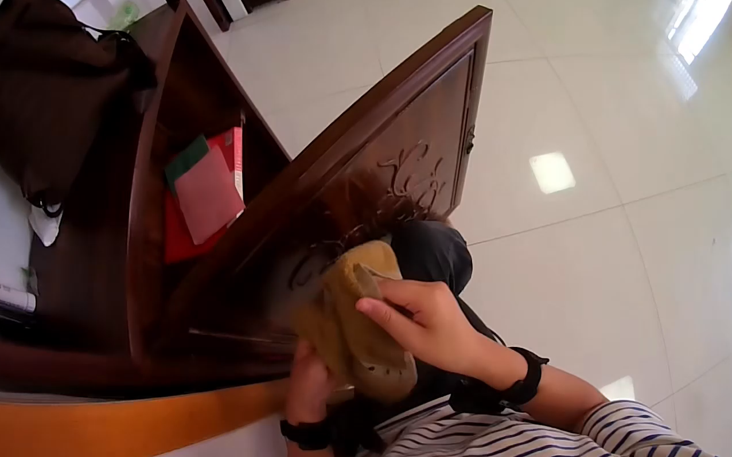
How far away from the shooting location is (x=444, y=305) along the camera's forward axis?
291mm

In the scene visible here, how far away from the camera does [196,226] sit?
77.4 cm

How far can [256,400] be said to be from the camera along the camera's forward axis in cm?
53.9

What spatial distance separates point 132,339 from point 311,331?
20.2 cm

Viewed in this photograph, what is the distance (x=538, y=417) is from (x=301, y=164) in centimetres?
38.3

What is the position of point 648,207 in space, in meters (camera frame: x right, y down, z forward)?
(1.674, -0.126, 1.603)

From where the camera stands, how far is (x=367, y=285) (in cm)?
30.0

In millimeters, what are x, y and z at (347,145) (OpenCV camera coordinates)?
(-21, -94, 391)

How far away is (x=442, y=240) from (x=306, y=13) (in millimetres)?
1912

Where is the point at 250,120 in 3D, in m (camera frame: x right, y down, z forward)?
(-0.318, -0.294, 0.899)

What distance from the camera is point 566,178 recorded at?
11.433 ft

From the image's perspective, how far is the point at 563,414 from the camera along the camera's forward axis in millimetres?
305

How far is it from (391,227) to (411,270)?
0.121m

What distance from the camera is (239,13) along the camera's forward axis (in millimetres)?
1772

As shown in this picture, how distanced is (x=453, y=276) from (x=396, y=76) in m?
0.347

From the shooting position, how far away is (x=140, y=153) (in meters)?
0.392

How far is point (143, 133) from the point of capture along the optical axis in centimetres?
40.3

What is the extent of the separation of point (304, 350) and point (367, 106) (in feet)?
0.921
